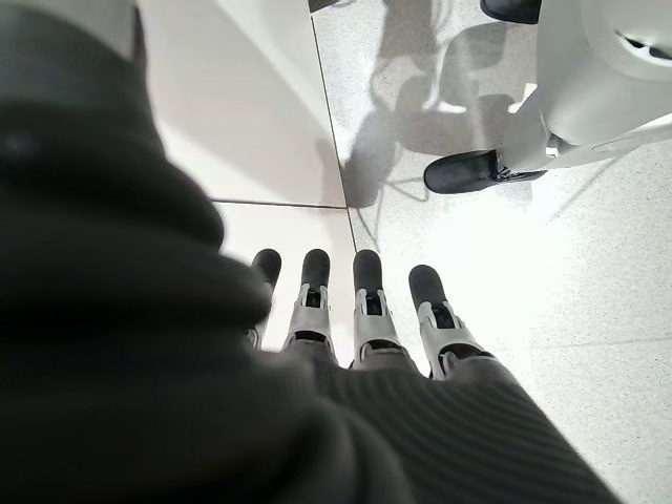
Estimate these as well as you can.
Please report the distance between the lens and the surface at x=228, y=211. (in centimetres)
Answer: 23.9 centimetres.
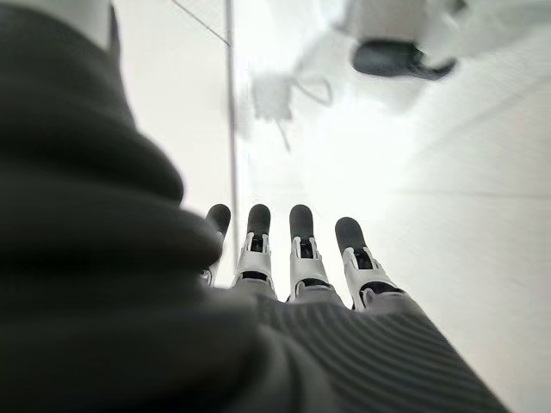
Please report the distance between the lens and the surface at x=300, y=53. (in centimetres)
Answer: 49.8 centimetres.
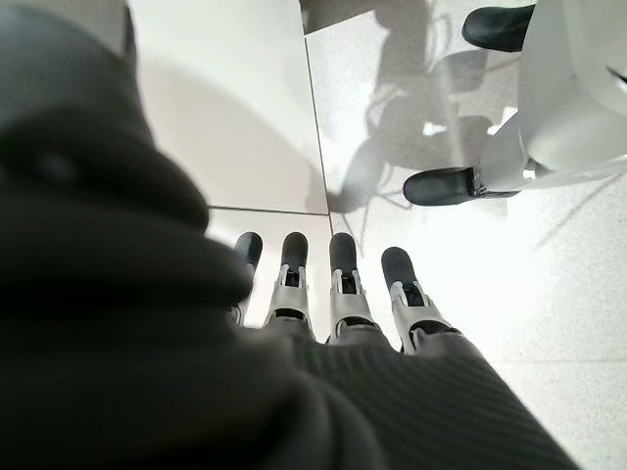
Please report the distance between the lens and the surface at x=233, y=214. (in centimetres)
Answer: 25.8 centimetres.
